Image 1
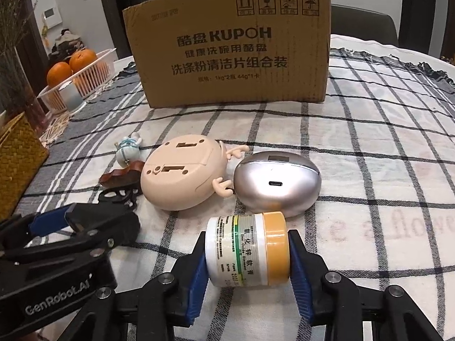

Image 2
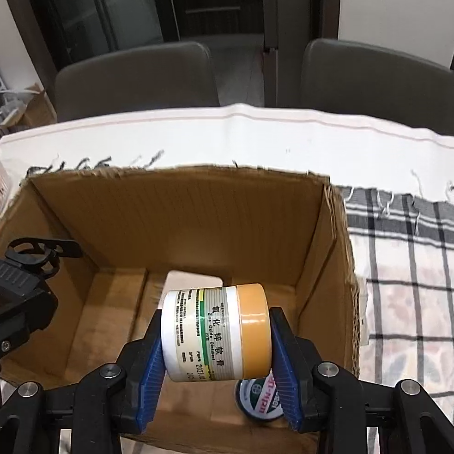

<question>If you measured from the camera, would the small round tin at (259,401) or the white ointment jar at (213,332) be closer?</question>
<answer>The white ointment jar.</answer>
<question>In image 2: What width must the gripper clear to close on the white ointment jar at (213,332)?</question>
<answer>1.5 in.</answer>
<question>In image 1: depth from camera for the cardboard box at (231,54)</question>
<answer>8.1 in.</answer>
